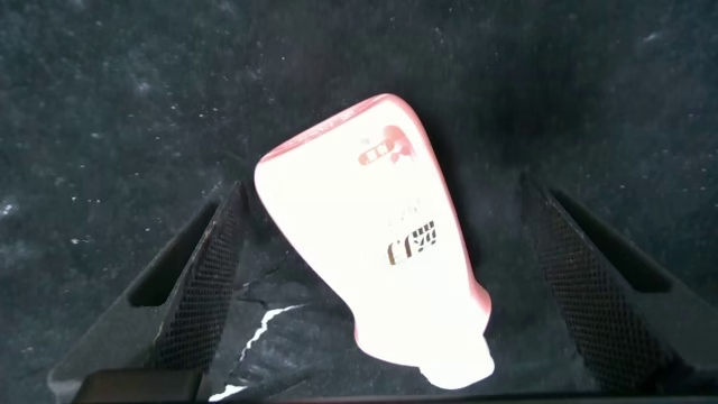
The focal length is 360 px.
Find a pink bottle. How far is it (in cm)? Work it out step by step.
Location: (355, 196)
Edge pixels: (331, 286), (458, 222)
Apparent size = √((458 - 331)² + (286 - 222)²) = 142 px
Real size ≈ 4.6 cm
Depth = focal length × real size / apparent size = 360 × 4.6 / 142 = 11.7 cm
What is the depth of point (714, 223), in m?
0.153
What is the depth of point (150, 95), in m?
0.118
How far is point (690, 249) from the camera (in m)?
0.156
